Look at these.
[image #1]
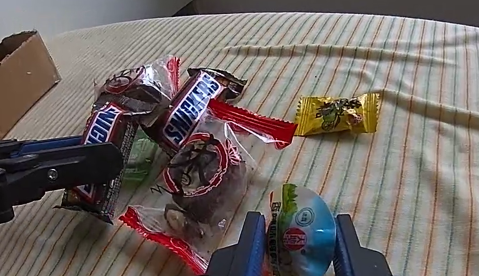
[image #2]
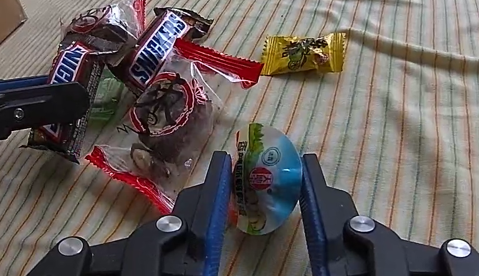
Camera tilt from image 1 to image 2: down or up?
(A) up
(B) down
B

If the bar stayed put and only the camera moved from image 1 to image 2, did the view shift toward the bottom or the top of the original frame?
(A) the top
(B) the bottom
B

